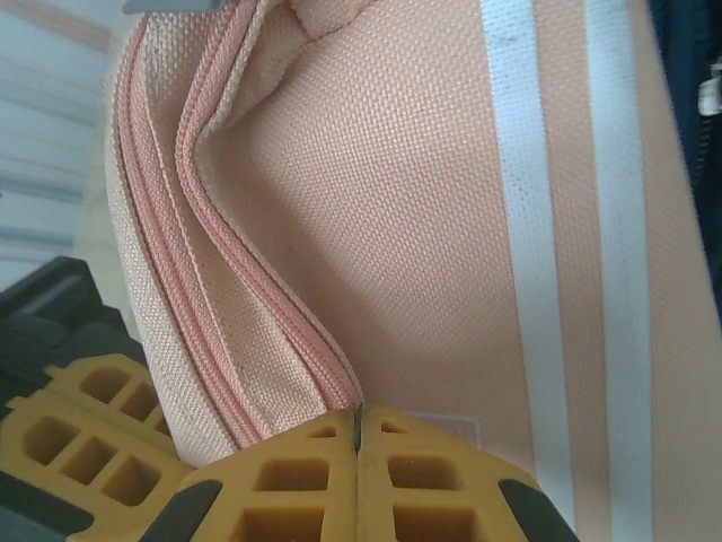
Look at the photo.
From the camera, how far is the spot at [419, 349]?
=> 4.3 inches
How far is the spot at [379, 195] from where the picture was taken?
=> 3.9 inches
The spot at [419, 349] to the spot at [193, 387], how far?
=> 2.1 inches
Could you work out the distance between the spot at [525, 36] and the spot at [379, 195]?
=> 1.6 inches
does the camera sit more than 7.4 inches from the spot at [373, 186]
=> no
